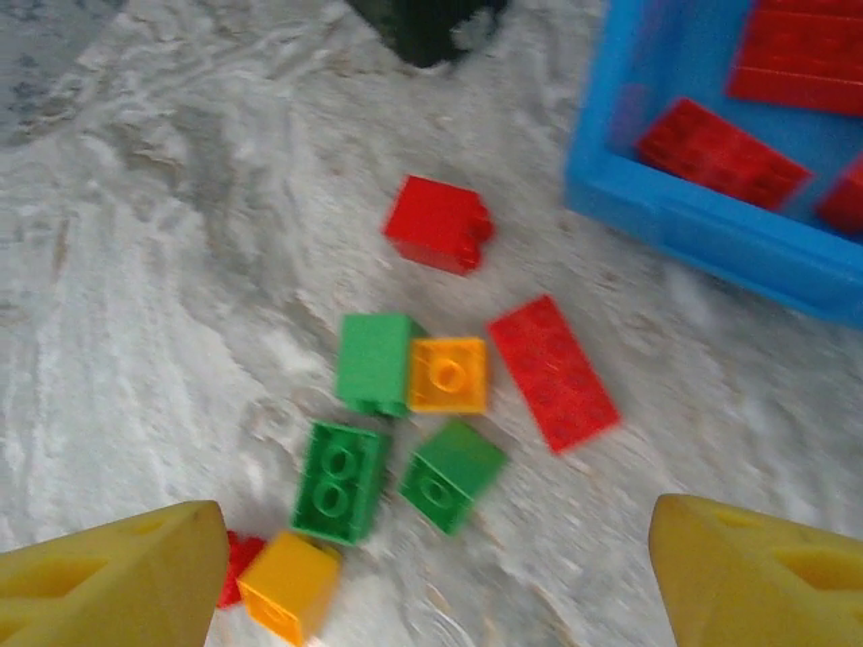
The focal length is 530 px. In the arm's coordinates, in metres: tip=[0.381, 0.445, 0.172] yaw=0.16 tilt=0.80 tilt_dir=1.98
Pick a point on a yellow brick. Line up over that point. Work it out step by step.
Yellow brick: at (289, 585)
Spot straight below the gripper: (523, 508)
Gap right in the picture ≈ -0.097 m
Gap up in the picture ≈ -0.030 m
Picture right, in the arm's axes = (cos(yaw), sin(yaw)) = (cos(0.16), sin(0.16)) = (0.987, 0.159)
Picture up, in the arm's axes = (-sin(yaw), cos(yaw)) = (-0.159, 0.987)
Move = gap right × picture right + gap up × picture up = -0.097 × (0.987, 0.159) + (-0.030) × (-0.159, 0.987) = (-0.091, -0.045) m
Target = tip + move = (0.381, 0.445) + (-0.091, -0.045) = (0.290, 0.400) m
Length of the move = √((-0.091)² + (-0.045)²) = 0.102 m
Lined up to begin with (within 0.02 m)? 0.102 ≥ 0.02, so no
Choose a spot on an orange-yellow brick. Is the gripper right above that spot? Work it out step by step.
Orange-yellow brick: at (448, 367)
Spot straight below the gripper: (523, 508)
Gap right in the picture ≈ -0.026 m
Gap up in the picture ≈ 0.060 m
Picture right, in the arm's axes = (cos(yaw), sin(yaw)) = (cos(0.16), sin(0.16)) = (0.987, 0.159)
Picture up, in the arm's axes = (-sin(yaw), cos(yaw)) = (-0.159, 0.987)
Move = gap right × picture right + gap up × picture up = -0.026 × (0.987, 0.159) + 0.060 × (-0.159, 0.987) = (-0.035, 0.055) m
Target = tip + move = (0.381, 0.445) + (-0.035, 0.055) = (0.346, 0.500) m
Length of the move = √((-0.035)² + 0.055²) = 0.065 m
Lined up (within 0.02 m)? 0.065 ≥ 0.02, so no
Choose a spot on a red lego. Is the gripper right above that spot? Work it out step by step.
Red lego: at (571, 405)
Spot straight below the gripper: (523, 508)
Gap right in the picture ≈ 0.025 m
Gap up in the picture ≈ 0.041 m
Picture right, in the arm's axes = (cos(yaw), sin(yaw)) = (cos(0.16), sin(0.16)) = (0.987, 0.159)
Picture up, in the arm's axes = (-sin(yaw), cos(yaw)) = (-0.159, 0.987)
Move = gap right × picture right + gap up × picture up = 0.025 × (0.987, 0.159) + 0.041 × (-0.159, 0.987) = (0.018, 0.044) m
Target = tip + move = (0.381, 0.445) + (0.018, 0.044) = (0.399, 0.489) m
Length of the move = √(0.018² + 0.044²) = 0.048 m
Lined up (within 0.02 m)? 0.048 ≥ 0.02, so no
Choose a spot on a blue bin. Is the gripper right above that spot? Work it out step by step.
Blue bin: at (666, 50)
Spot straight below the gripper: (523, 508)
Gap right in the picture ≈ 0.079 m
Gap up in the picture ≈ 0.181 m
Picture right, in the arm's axes = (cos(yaw), sin(yaw)) = (cos(0.16), sin(0.16)) = (0.987, 0.159)
Picture up, in the arm's axes = (-sin(yaw), cos(yaw)) = (-0.159, 0.987)
Move = gap right × picture right + gap up × picture up = 0.079 × (0.987, 0.159) + 0.181 × (-0.159, 0.987) = (0.049, 0.191) m
Target = tip + move = (0.381, 0.445) + (0.049, 0.191) = (0.430, 0.636) m
Length of the move = √(0.049² + 0.191²) = 0.197 m
Lined up (within 0.02 m)? 0.197 ≥ 0.02, so no
